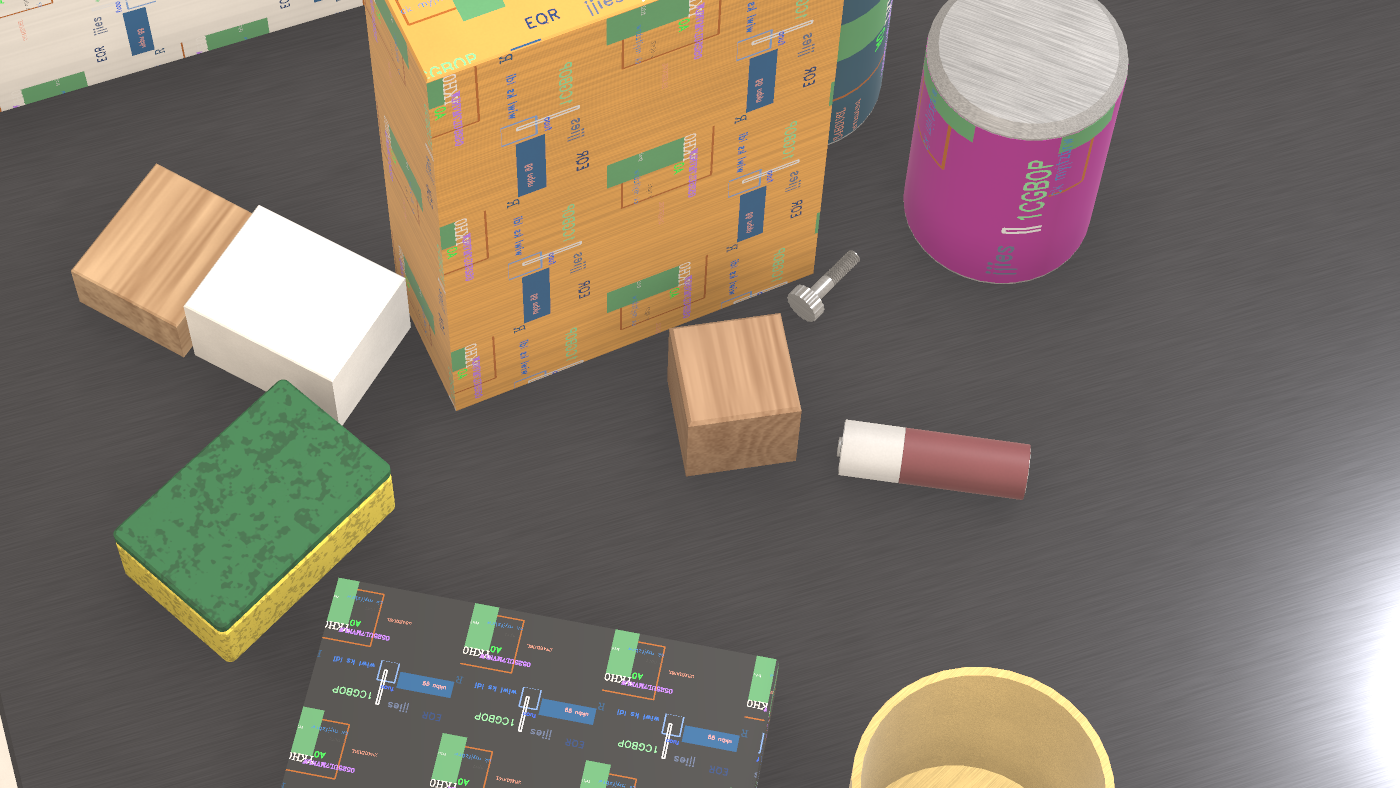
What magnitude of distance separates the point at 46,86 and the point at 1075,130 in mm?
413

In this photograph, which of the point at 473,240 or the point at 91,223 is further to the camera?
the point at 91,223

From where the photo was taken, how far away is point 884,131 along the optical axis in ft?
4.088

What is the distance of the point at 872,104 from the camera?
1.240 m

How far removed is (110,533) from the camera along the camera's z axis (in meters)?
1.151

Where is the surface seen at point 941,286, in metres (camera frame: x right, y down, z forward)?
(0.094, -0.042, 1.212)

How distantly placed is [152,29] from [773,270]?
0.266 metres

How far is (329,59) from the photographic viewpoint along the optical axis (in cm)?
125.6

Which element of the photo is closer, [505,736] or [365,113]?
[505,736]

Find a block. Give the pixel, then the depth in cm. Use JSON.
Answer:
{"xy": [157, 256], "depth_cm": 118.1}

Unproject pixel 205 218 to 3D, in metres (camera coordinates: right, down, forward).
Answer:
(-0.189, -0.067, 1.190)

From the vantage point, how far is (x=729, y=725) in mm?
1087

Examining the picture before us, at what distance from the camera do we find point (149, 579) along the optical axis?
112.1 cm

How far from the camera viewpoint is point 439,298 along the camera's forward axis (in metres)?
1.118

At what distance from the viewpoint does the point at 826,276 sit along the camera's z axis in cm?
120.1

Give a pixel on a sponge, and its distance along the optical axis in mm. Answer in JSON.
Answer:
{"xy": [255, 519], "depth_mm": 1119}

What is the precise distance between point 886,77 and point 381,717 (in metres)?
0.351

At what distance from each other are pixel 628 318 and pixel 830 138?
121 millimetres

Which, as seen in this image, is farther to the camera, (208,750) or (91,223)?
(91,223)
